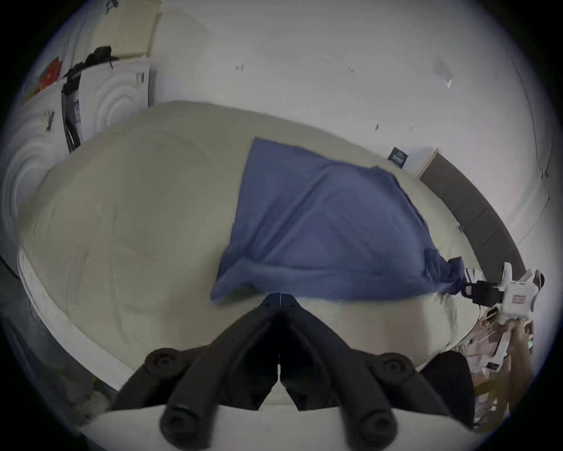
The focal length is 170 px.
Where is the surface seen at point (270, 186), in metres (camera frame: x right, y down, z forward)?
(-0.023, -0.079, 0.325)

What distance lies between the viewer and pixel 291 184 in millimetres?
348

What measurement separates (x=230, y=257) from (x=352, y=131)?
1.156m

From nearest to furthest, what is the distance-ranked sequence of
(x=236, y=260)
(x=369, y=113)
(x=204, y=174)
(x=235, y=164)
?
(x=236, y=260), (x=204, y=174), (x=235, y=164), (x=369, y=113)

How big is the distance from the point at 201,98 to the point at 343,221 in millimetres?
1156

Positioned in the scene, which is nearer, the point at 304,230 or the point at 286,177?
the point at 304,230

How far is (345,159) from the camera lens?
61.5 centimetres

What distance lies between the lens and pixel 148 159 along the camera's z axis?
28.0cm

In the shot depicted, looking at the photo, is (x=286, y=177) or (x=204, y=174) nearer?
(x=204, y=174)

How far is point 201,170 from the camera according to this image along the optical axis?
30.2cm

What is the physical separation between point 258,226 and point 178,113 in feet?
2.467

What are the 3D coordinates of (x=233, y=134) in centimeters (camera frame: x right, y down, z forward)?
(-15.9, -30.2, 47.7)

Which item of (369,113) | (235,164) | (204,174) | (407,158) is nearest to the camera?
(204,174)

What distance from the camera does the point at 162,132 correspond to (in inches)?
15.33

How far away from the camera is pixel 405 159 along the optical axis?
104.8 centimetres

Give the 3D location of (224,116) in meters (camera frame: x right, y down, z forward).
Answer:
(-0.262, -0.499, 0.624)

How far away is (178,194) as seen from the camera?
244 mm

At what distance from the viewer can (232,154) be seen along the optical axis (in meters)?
0.378

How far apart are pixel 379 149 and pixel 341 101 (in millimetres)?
468

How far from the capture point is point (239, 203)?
272 mm

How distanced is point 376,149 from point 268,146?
100.1 cm

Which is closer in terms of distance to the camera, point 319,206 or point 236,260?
point 236,260

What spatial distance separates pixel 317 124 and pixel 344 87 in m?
0.317
